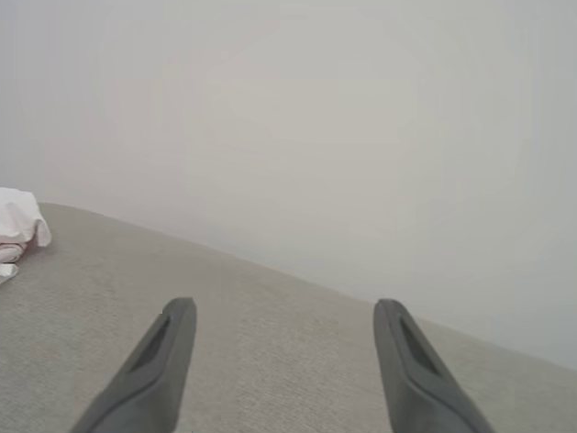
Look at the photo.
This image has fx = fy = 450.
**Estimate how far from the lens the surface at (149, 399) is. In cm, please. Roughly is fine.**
About 8 cm.

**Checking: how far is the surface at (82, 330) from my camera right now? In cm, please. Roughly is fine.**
About 35 cm.

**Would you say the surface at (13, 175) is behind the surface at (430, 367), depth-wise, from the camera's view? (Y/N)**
Y.

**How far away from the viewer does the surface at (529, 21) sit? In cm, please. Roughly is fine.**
About 49 cm.

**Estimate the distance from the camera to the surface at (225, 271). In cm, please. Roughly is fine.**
About 48 cm.

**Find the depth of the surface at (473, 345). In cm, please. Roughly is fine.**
About 41 cm.

